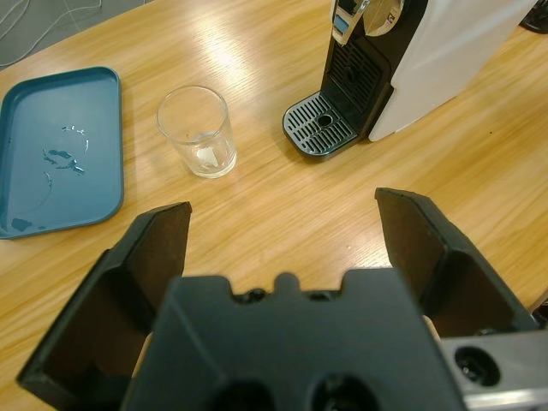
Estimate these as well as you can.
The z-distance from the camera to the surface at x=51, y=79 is 357 mm.
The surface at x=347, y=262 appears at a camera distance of 301 mm.
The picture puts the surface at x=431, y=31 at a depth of 192 mm.
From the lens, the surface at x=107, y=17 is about 1384 mm away.
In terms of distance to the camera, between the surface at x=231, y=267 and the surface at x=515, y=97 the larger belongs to the surface at x=515, y=97.
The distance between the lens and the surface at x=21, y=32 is 1360 mm.
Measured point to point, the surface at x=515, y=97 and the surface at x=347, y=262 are 379 mm apart.
